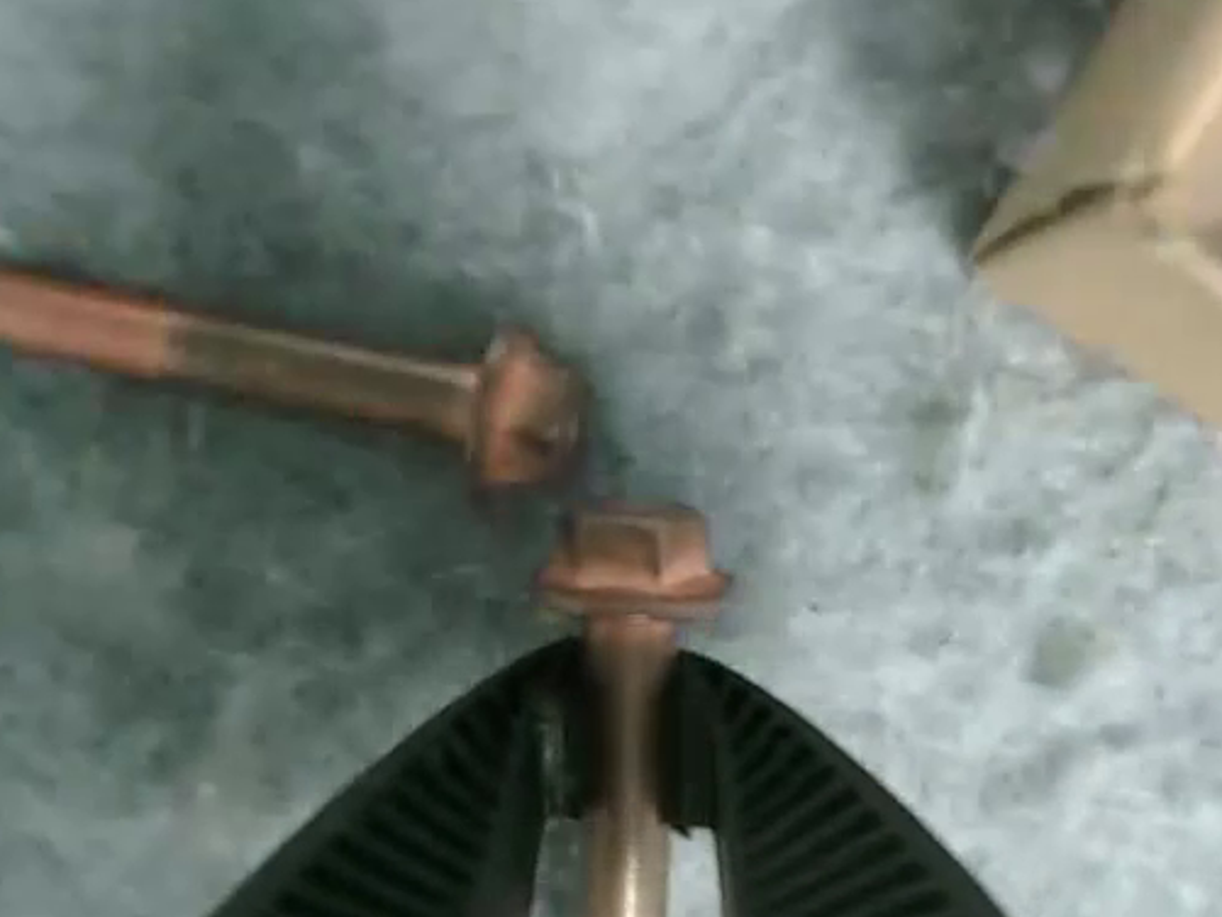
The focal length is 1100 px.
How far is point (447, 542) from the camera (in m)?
0.133
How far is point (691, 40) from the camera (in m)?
0.132
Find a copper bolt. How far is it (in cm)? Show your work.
Position in the image: (510, 408)
Edge pixels: (70, 283), (578, 430)
Span in the image = sqrt((578 - 70)^2 + (430 - 283)^2) = 529 px
Actual span ≈ 6.3 cm
Distance from the camera = focal length * actual span / span in the image = 1100 * 6.3 / 529 = 13.1 cm
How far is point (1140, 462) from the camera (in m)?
0.134
